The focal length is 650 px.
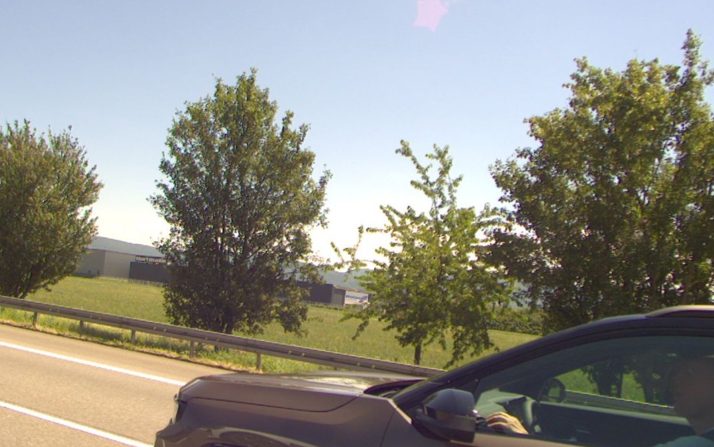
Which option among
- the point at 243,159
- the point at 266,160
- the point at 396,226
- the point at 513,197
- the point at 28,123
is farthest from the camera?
the point at 28,123

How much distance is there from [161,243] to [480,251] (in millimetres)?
9717

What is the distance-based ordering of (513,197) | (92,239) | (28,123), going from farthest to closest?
(28,123) > (92,239) > (513,197)

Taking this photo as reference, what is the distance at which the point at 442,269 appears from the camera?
743 inches

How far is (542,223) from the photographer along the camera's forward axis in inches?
651

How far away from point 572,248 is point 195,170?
11009 mm

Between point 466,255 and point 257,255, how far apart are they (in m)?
7.44

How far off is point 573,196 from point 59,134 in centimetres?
2031

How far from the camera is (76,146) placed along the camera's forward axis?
2683 cm

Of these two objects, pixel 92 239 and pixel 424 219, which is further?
pixel 92 239

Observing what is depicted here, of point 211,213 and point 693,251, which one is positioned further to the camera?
point 211,213

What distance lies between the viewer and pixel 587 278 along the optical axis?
16555 millimetres

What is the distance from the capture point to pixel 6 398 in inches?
287

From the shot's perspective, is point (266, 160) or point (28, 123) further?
point (28, 123)

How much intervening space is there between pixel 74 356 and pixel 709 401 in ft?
42.2

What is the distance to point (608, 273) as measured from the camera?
16.0 meters

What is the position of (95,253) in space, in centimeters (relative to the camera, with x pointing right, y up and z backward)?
(-1084, -114, -2602)

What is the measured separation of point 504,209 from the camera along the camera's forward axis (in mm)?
17606

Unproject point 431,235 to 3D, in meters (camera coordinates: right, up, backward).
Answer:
(1.96, -0.33, -17.89)

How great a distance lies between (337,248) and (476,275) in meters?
4.58

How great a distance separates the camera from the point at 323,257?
66.7 ft

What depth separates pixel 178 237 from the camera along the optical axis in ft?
67.1

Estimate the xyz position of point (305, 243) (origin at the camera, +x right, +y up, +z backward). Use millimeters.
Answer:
(-1594, -608, -19901)
